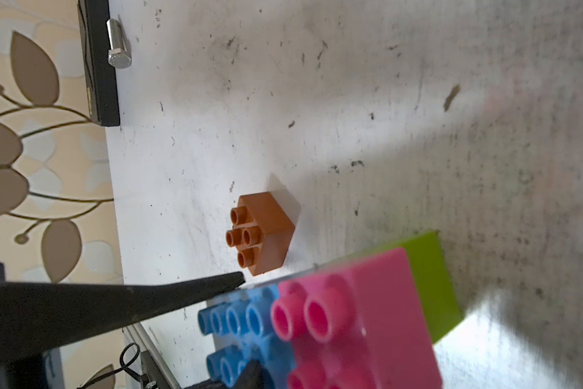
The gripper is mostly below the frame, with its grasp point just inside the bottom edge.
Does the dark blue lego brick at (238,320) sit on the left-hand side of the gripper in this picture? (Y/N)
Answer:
Y
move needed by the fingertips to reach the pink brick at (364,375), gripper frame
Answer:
0.5 cm to the right, 2.3 cm up, 1.5 cm back
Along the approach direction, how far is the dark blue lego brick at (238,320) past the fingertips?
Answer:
1.3 cm
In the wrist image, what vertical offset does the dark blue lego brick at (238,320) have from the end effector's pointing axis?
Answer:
0.8 cm up
